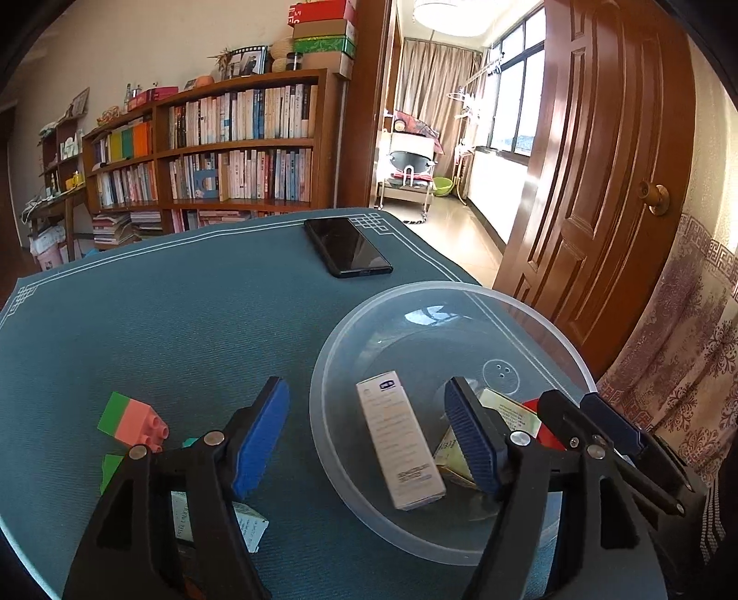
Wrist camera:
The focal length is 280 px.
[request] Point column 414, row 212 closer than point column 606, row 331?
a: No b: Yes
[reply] a
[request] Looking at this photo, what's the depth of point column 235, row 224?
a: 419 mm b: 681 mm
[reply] a
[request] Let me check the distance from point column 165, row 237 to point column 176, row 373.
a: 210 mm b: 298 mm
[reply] b
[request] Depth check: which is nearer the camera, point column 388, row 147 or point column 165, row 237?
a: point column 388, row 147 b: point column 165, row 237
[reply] b
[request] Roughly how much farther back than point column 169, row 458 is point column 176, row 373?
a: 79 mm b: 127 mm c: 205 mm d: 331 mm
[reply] b
